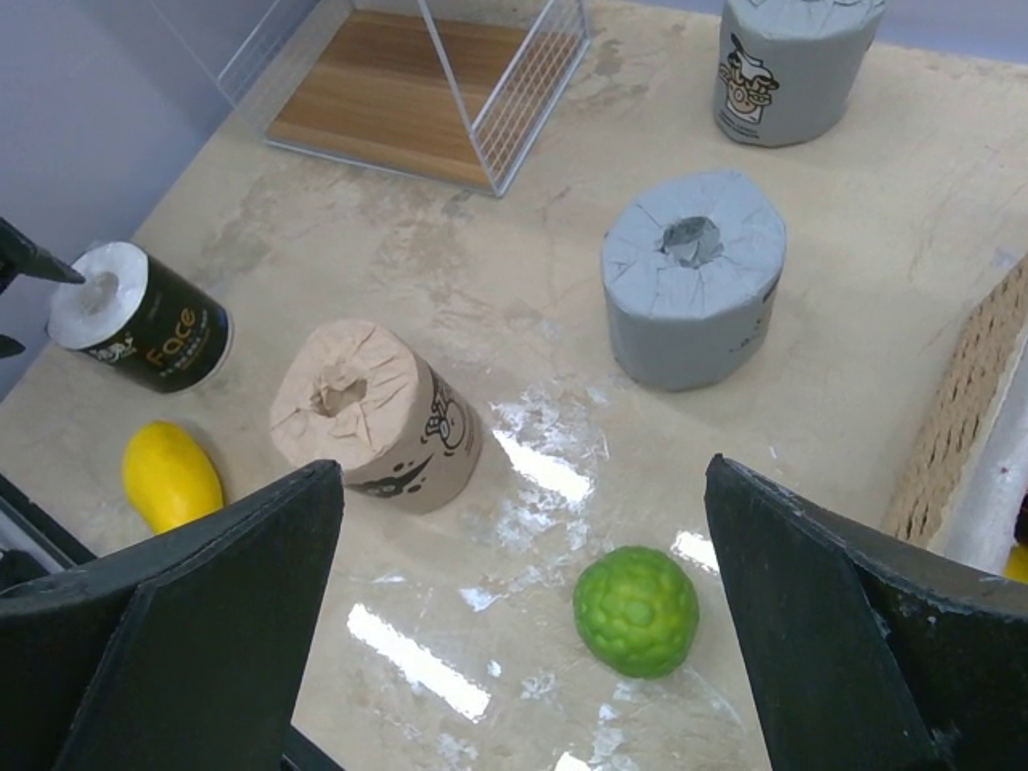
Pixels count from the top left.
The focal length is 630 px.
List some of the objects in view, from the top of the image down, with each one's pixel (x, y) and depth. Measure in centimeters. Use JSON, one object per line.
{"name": "gray toilet paper roll", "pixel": [787, 71], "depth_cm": 44.2}
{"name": "gray toilet paper roll", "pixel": [693, 269], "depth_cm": 37.3}
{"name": "beige toilet paper roll", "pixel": [354, 394], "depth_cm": 39.6}
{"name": "yellow mango", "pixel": [167, 477], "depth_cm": 48.5}
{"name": "wicker basket", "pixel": [959, 495], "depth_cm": 25.2}
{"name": "green round fruit", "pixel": [635, 607], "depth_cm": 34.8}

